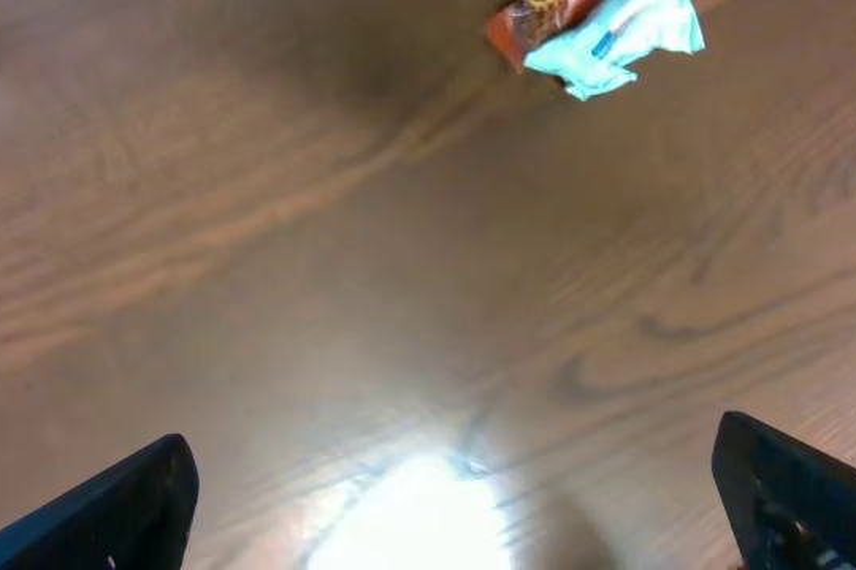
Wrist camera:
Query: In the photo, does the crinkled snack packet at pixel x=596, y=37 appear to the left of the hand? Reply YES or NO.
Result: NO.
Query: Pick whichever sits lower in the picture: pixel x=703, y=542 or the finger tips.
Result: Pixel x=703, y=542.
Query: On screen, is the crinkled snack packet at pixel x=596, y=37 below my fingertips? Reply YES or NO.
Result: NO.
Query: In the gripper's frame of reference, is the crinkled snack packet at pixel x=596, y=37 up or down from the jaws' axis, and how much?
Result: Up by 0.079 metres.
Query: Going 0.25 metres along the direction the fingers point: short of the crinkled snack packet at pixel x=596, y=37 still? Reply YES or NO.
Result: YES.
